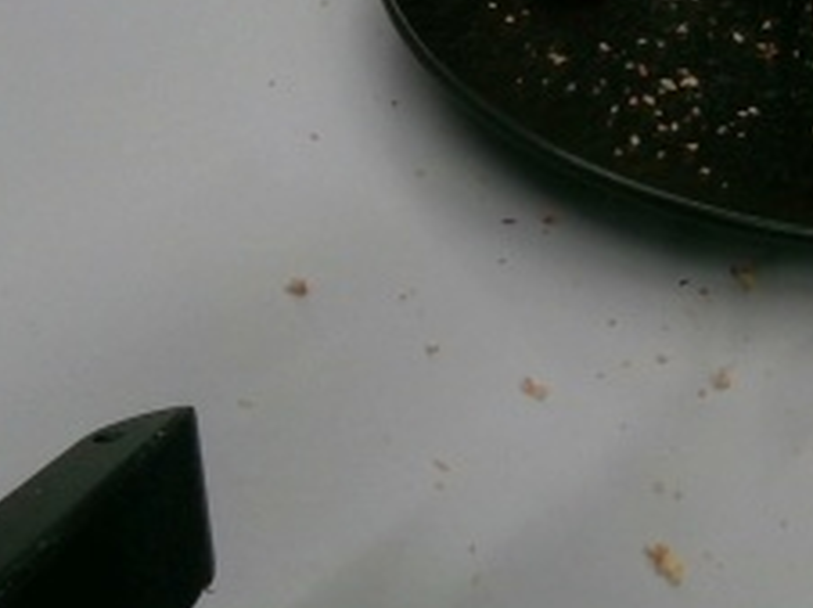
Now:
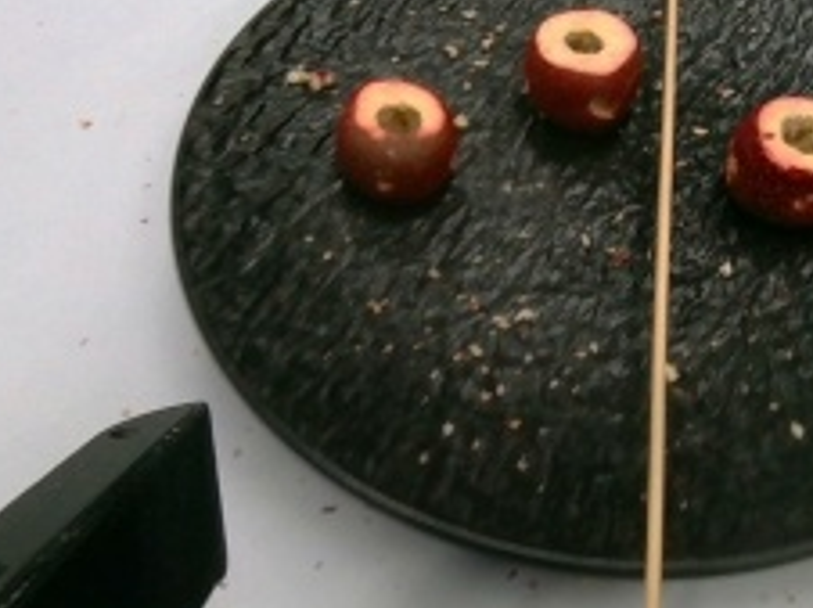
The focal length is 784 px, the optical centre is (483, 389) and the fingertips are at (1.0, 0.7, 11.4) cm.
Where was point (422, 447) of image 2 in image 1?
[615, 146]
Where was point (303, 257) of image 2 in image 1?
[488, 16]
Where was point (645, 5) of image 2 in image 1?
out of view
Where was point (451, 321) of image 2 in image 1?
[623, 79]
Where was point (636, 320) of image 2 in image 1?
[789, 96]
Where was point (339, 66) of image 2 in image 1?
out of view
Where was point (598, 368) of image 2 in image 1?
[759, 123]
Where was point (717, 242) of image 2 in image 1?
out of view
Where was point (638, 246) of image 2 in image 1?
[785, 46]
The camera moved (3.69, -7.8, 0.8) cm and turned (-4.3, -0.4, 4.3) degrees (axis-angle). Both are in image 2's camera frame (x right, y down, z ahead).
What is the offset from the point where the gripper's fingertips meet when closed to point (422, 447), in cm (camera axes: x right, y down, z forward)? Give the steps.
Same point in image 1: (615, 146)
Lens distortion: small
Corrected for the turn = (615, 146) rotated by (4.3, 0.4, -4.3) degrees = (603, 70)
Shift in y = 70 - 447 = -377 px
Pixels from centre = 70 - 389 = -319 px
Depth = (focal length · move down - pixels from centre · move ahead) / shift = (784 · (-7.8) - (-319) · 0.8) / (-377) = (-6115.2 - (-255.2)) / (-377) = -5860 / (-377) = 15.5 cm
Right of the camera = (x - centre x) · depth / focal length = (422 - 483) · 15.5 / 784 = -1.2 cm
Down from the camera = (y - centre y) · depth / focal length = (447 - 389) · 15.5 / 784 = 1.1 cm
Offset = (right, down, depth) - fingertips = (-1.2, 1.1, 15.5) - (1.0, 0.7, 11.4) = (-2.2, 0.4, 4.1) cm
Is that point where the fingertips would close? no
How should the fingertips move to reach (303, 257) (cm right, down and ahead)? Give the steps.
Same point in image 1: (488, 16)
Lens distortion: small
Corrected for the turn = (488, 16) rotated by (4.3, 0.4, -4.3) degrees = (462, -58)
Shift in y = -58 - 257 = -315 px
Pixels from centre = -58 - 389 = -447 px
Depth = (focal length · move down - pixels from centre · move ahead) / shift = (784 · (-7.8) - (-447) · 0.8) / (-315) = (-6115.2 - (-357.6)) / (-315) = -5757.6 / (-315) = 18.3 cm
Right of the camera = (x - centre x) · depth / focal length = (303 - 483) · 18.3 / 784 = -4.2 cm
Down from the camera = (y - centre y) · depth / focal length = (257 - 389) · 18.3 / 784 = -3.1 cm
Offset = (right, down, depth) - fingertips = (-4.2, -3.1, 18.3) - (1.0, 0.7, 11.4) = (-5.2, -3.8, 6.9) cm
Is that point where the fingertips would close? no
